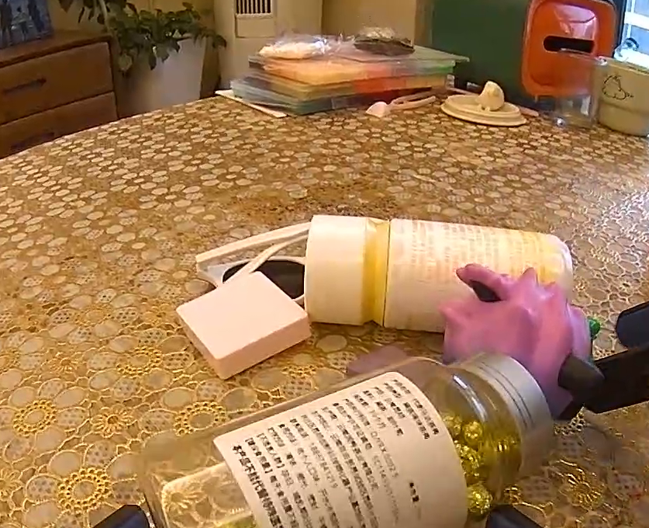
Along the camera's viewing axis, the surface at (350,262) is 22.2 cm out.
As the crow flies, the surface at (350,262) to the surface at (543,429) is 10.1 cm.
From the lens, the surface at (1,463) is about 17.7 cm away.
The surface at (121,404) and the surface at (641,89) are 59.7 cm apart.
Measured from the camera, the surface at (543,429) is 14.6 cm away.
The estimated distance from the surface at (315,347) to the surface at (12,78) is 138.9 cm.
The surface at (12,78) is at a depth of 126.5 cm.
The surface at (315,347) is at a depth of 23.7 cm.
